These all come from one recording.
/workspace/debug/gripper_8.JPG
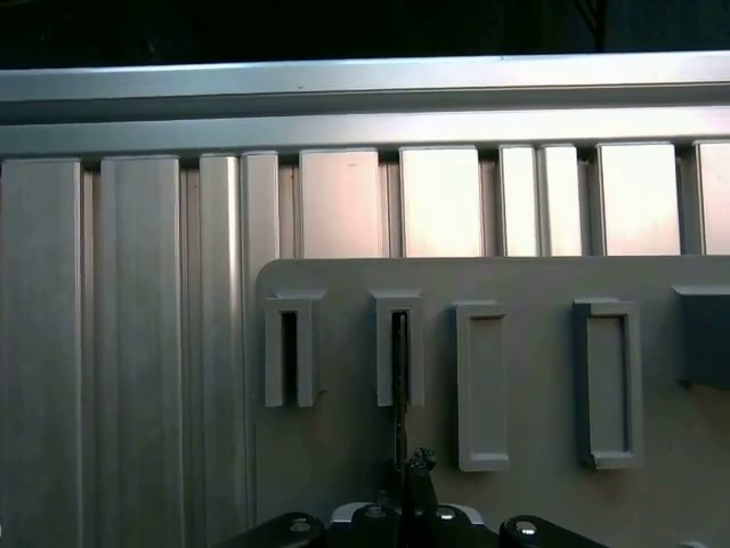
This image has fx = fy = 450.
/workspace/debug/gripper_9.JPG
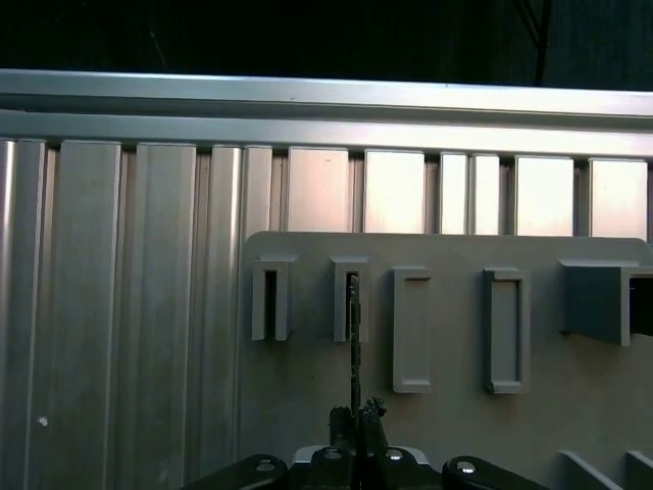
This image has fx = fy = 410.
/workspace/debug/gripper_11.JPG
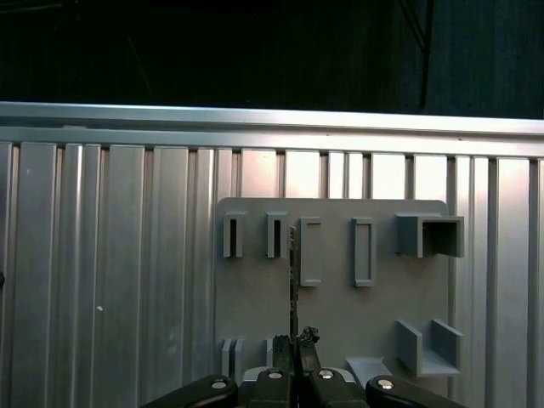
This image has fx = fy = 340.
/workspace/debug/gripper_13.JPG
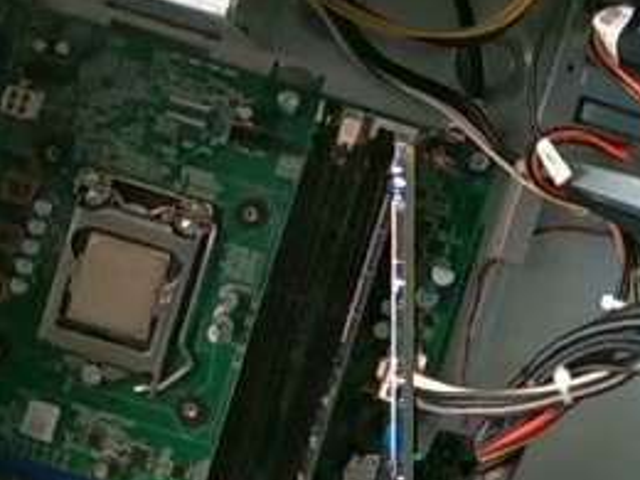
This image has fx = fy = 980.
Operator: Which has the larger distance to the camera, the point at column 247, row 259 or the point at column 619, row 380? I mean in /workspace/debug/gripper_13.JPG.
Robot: the point at column 247, row 259
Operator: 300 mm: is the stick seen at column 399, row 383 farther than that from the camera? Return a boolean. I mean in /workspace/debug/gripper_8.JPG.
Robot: false
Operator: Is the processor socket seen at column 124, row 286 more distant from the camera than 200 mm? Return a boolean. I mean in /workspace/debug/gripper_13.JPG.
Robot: true
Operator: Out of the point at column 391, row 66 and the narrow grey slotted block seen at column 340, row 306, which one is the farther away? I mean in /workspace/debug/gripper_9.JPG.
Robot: the point at column 391, row 66
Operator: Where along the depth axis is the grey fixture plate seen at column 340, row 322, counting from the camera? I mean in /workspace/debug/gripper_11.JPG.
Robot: ~298 mm
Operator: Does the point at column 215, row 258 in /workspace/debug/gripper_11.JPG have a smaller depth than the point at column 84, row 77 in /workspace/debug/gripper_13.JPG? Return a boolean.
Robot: true
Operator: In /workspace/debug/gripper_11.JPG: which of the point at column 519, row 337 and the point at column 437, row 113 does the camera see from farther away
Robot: the point at column 437, row 113
